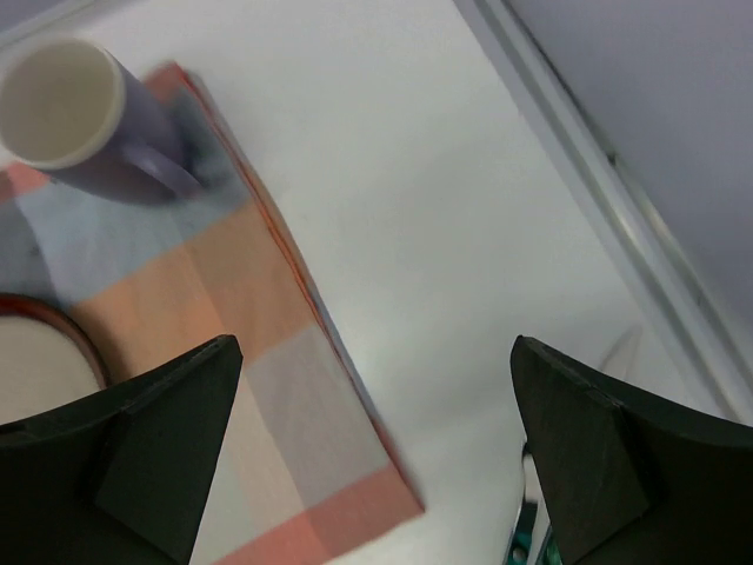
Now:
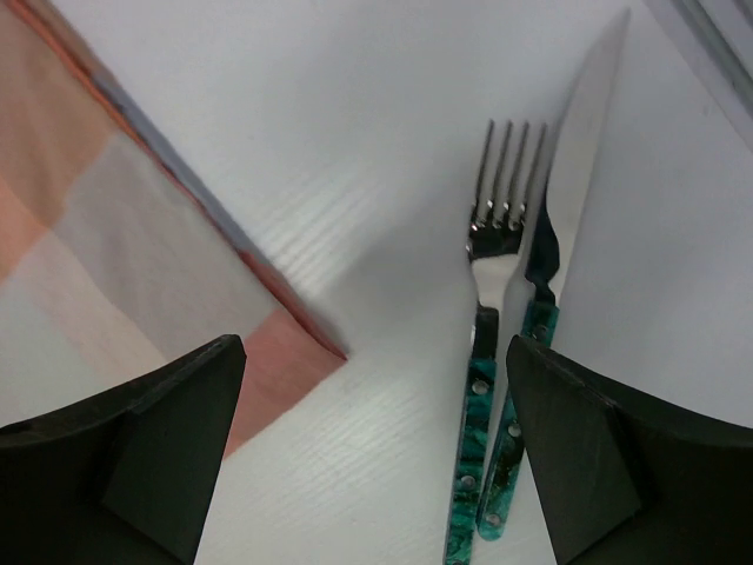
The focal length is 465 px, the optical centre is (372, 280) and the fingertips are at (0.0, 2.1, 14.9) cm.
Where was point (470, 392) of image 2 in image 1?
[510, 557]
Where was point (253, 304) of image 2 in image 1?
[371, 455]
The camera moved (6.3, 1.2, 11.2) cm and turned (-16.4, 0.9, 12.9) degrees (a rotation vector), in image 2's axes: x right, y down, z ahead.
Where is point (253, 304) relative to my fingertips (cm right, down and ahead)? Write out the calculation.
Same point in image 1: (371, 455)
Lens distortion: small
With the camera's turn undone = (371, 455) rotated by (16.4, -0.9, -12.9) degrees = (386, 312)
Disparity in x = 386 - 253 = 133 px
Pixels from centre = 386 - 372 = 14 px
Depth = (focal length × move right - pixels from centre × move ahead) / disparity = (465 × 6.3 - 14 × 11.2) / 133 = (2929.5 - 156.8) / 133 = 2772.7 / 133 = 20.8 cm
Right of the camera = (x - centre x) × depth / focal length = (253 - 372) × 20.8 / 465 = -5.3 cm
Down from the camera = (y - centre y) × depth / focal length = (304 - 280) × 20.8 / 465 = 1.1 cm
Offset = (right, down, depth) - fingertips = (-5.3, 1.1, 20.8) - (0.0, 2.1, 14.9) = (-5.3, -1.0, 5.9) cm
Between the fingers? no
